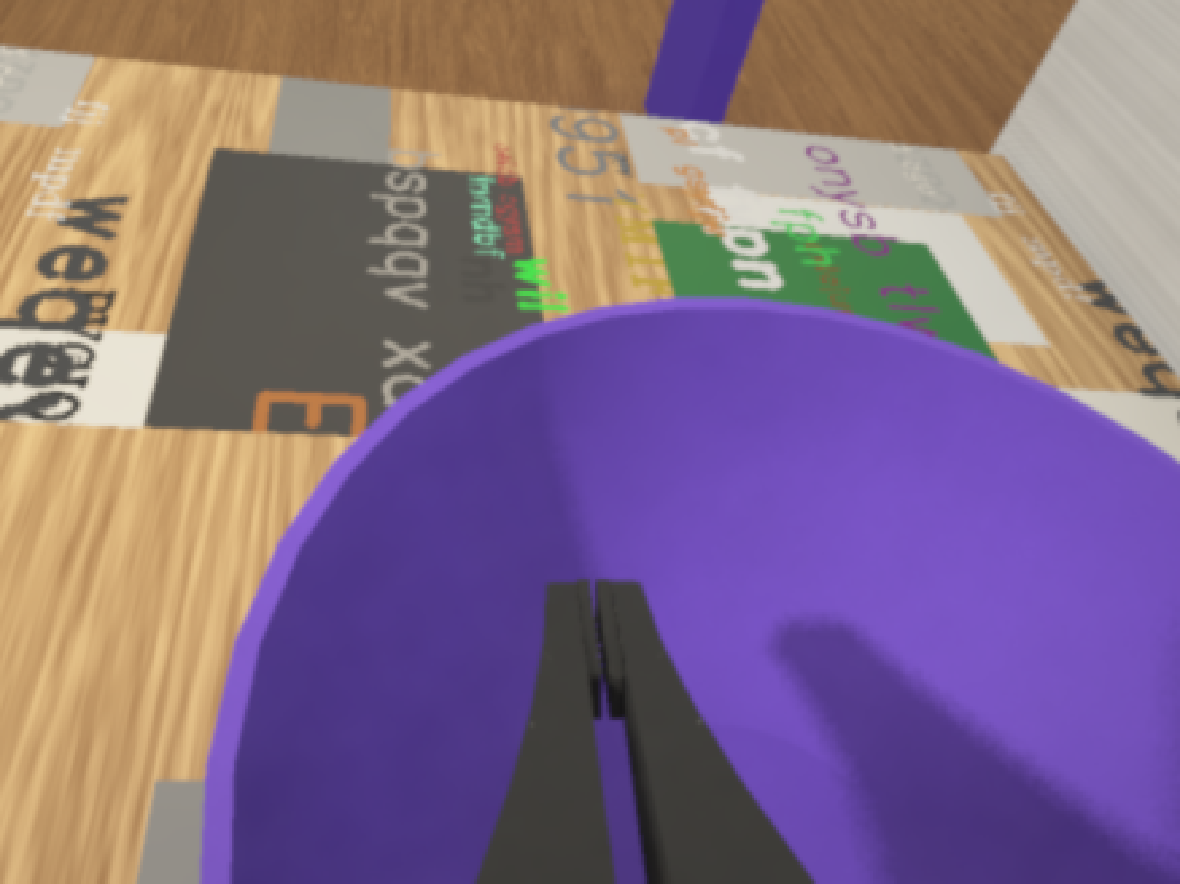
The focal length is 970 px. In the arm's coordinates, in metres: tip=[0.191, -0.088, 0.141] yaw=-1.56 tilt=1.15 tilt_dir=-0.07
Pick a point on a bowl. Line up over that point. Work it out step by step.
Bowl: pixel (801, 578)
Going straight down, the gripper lands at: (522, 775)
Gap right in the image ≈ 0.057 m
Gap up in the image ≈ 0.039 m
Image right, in the arm's axes = (cos(yaw), sin(yaw)) = (cos(-1.56), sin(-1.56)) = (0.011, -1.000)
Image up, in the arm's axes = (-sin(yaw), cos(yaw)) = (1.000, 0.011)
Move = gap right · image right + gap up · image up = 0.057 · (0.011, -1.000) + 0.039 · (1.000, 0.011) = (0.040, -0.057) m
New position = tip + move = (0.191, -0.088) + (0.040, -0.057) = (0.231, -0.145) m
Distance to move = √(0.040² + (-0.057)²) = 0.070 m
Lined up already (within 0.02 m)? 0.070 ≥ 0.02, so no
